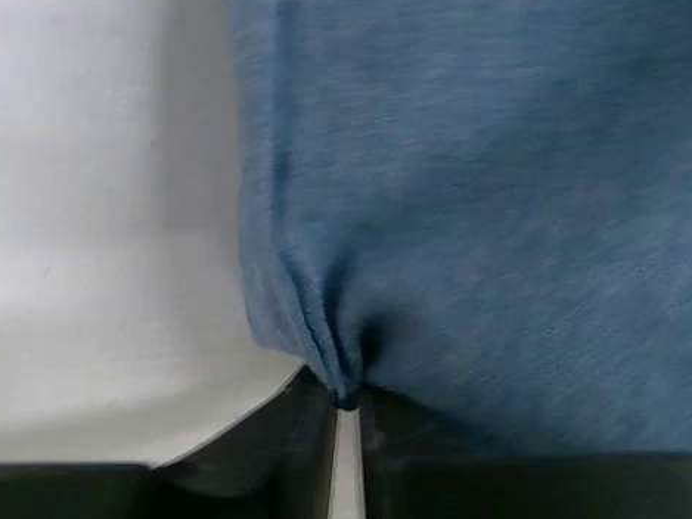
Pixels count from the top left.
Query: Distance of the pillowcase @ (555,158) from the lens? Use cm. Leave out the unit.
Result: 16.8
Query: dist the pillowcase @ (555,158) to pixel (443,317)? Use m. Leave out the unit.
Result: 0.061
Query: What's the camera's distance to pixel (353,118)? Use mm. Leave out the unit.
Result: 168
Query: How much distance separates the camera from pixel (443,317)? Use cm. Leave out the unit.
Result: 14.6
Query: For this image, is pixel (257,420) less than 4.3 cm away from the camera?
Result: no
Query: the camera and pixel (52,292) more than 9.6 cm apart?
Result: yes
